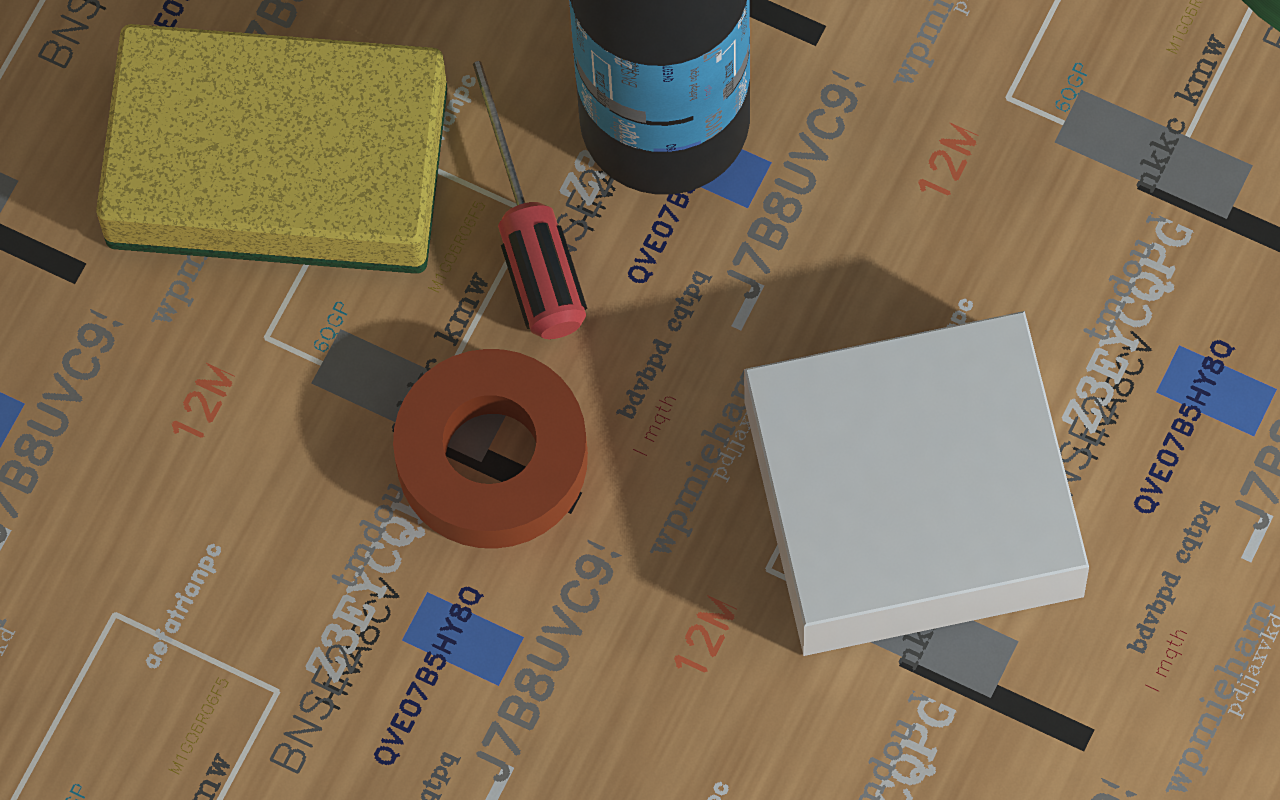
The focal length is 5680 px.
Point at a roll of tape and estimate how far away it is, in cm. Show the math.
Location: (467, 399)
Endpoints: (476, 350), (504, 546)
Apparent size = √((504 - 476)² + (546 - 350)²) = 198 px
Actual size ≈ 6.9 cm
Depth = focal length · actual size / apparent size = 5680 · 6.9 / 198 = 197.9 cm
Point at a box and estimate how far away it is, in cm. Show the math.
Location: (915, 483)
Endpoints: (770, 513), (1059, 452)
Apparent size = √((1059 - 770)² + (513 - 452)²) = 295 px
Actual size ≈ 10.0 cm
Depth = focal length · actual size / apparent size = 5680 · 10.0 / 295 = 192.5 cm
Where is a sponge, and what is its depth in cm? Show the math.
Location: (273, 148)
Endpoints: (106, 135), (438, 161)
Apparent size = √((438 - 106)² + (161 - 135)²) = 333 px
Actual size ≈ 11.5 cm
Depth = focal length · actual size / apparent size = 5680 · 11.5 / 333 = 196.2 cm
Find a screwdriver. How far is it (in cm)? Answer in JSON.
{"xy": [536, 251], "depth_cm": 195.4}
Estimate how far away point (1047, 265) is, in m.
1.971
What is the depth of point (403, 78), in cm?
196.6
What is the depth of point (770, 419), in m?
1.917
